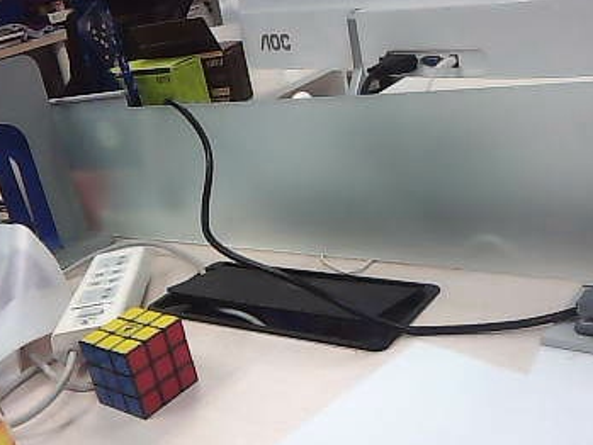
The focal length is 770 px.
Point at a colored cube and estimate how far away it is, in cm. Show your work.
Location: (140, 360)
Edge pixels: (124, 312), (156, 410)
Span in pixels = sqrt((156 - 124)**2 + (410 - 312)**2) = 103 px
True span ~ 8.3 cm
Depth = focal length * true span / span in pixels = 770 * 8.3 / 103 = 62.0 cm
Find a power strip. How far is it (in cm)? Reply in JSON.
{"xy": [112, 284], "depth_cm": 73.3}
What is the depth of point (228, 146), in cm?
79.6
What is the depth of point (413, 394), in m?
0.543
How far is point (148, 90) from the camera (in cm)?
108.7
